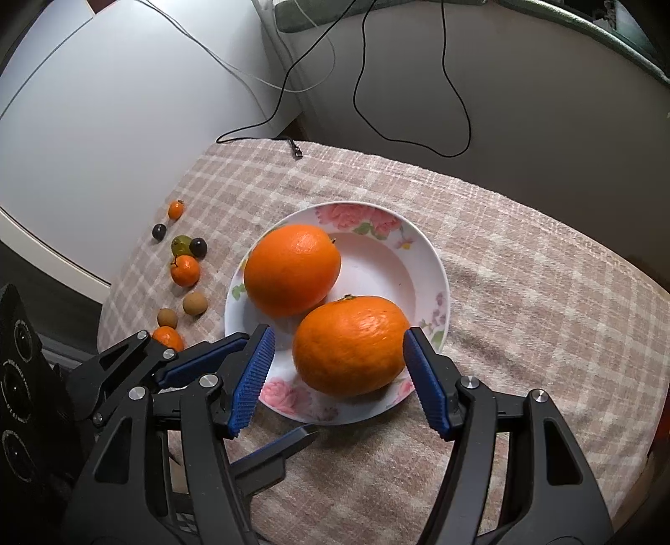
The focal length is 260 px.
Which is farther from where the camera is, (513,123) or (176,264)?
(513,123)

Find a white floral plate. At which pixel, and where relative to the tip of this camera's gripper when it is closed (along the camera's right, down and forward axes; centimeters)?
(423,268), offset (6.2, -3.4, 5.3)

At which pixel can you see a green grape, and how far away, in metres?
(180, 245), 0.276 metres

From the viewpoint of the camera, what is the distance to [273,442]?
0.087 metres

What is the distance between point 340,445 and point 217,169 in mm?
404

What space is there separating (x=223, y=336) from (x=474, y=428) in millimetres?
235

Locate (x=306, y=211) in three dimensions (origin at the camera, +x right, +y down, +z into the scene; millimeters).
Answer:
(-27, -48, 228)

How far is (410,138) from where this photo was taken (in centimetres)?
51.9

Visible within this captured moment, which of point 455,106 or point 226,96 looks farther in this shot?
point 226,96

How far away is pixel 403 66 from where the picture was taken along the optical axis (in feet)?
1.189

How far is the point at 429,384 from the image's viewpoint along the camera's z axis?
75 mm

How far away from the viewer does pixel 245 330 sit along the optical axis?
203 mm

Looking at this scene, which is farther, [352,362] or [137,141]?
[137,141]

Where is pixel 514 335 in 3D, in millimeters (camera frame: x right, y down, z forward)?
(141, 56, 164)

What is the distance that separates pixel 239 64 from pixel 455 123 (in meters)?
0.465

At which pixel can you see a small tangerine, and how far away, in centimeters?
(184, 271), 25.7 centimeters

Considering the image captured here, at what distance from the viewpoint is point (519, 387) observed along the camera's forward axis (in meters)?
0.145

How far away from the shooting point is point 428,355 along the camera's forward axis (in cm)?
8.5

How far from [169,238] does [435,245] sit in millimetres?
355

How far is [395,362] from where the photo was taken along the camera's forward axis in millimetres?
130
